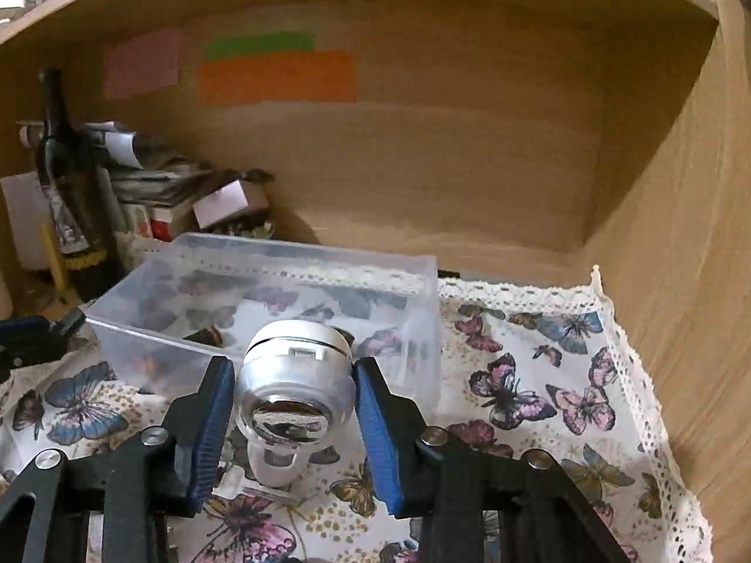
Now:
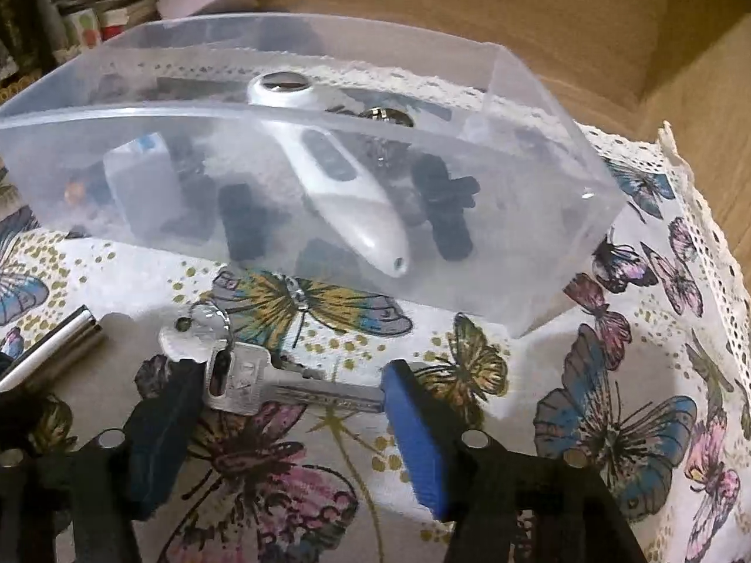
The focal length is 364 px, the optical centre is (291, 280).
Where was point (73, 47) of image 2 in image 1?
[129, 232]
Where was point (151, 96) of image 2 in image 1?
[190, 285]
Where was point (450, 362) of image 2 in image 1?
[359, 478]
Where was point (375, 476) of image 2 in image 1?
[307, 534]
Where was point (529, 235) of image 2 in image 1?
hidden
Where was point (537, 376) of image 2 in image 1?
hidden
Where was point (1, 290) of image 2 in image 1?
[91, 417]
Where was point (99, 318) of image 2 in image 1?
hidden
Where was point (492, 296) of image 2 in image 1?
hidden
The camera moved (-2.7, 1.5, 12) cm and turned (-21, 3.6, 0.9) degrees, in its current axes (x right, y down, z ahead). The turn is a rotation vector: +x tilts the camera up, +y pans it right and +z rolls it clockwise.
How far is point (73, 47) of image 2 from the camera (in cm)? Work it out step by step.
Same point in image 1: (129, 232)
Lens distortion: too large to triangulate
Depth ≈ 24.1 cm
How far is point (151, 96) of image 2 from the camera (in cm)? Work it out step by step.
Same point in image 1: (190, 285)
Lens distortion: too large to triangulate
Depth ≈ 26.1 cm
